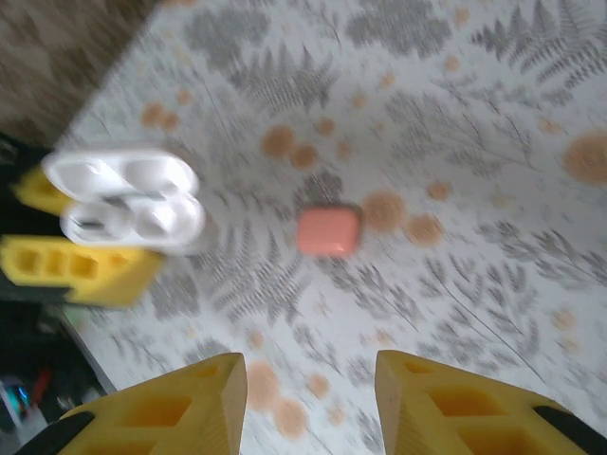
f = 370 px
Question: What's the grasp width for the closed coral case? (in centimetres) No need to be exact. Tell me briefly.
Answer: Something like 6 centimeters.

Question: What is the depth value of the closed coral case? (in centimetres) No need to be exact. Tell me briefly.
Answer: Maybe 33 centimeters.

